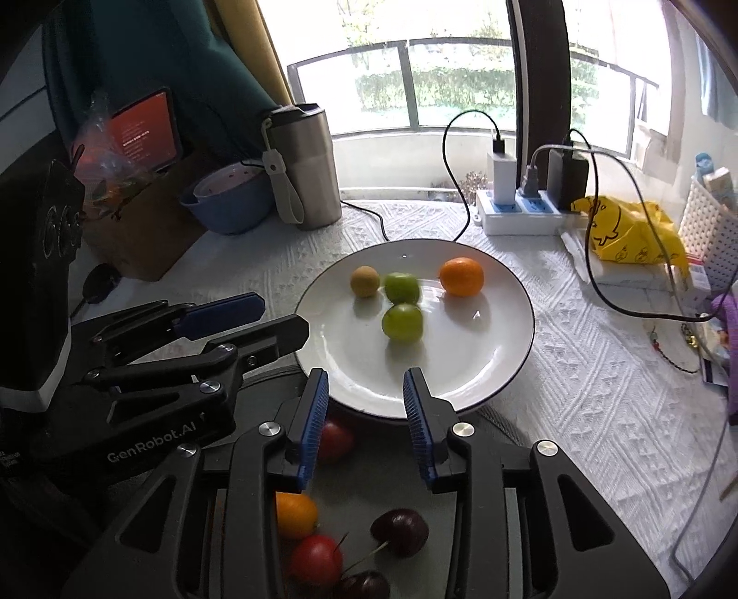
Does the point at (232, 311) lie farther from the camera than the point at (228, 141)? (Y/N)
N
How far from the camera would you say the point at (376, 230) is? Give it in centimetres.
33.7
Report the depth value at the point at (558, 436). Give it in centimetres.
13.6
